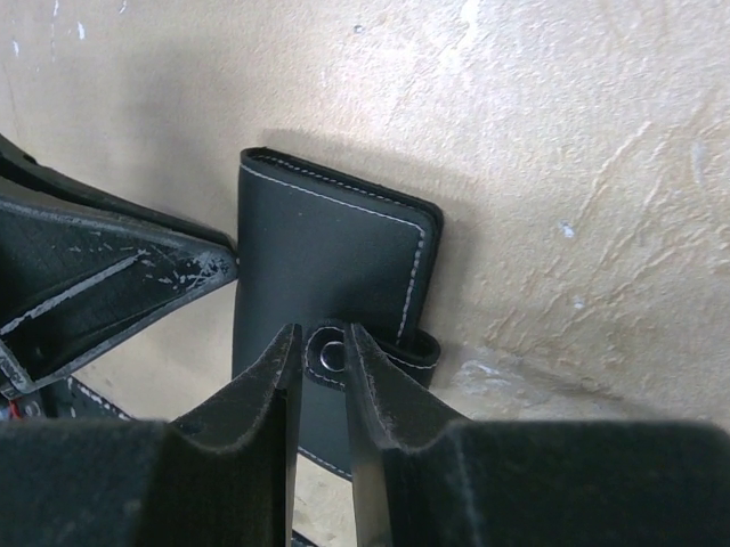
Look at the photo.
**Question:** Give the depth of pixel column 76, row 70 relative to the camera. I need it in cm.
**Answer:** The depth is 22.6 centimetres.

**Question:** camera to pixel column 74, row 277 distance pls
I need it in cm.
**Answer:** It's about 15.9 centimetres away.

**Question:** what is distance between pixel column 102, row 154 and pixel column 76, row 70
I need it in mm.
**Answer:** It's about 40 millimetres.

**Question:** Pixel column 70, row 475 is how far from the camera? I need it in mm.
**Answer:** Maybe 30 millimetres.

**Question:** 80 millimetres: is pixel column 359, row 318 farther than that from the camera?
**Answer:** Yep

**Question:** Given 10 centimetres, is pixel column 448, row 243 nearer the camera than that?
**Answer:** Nope

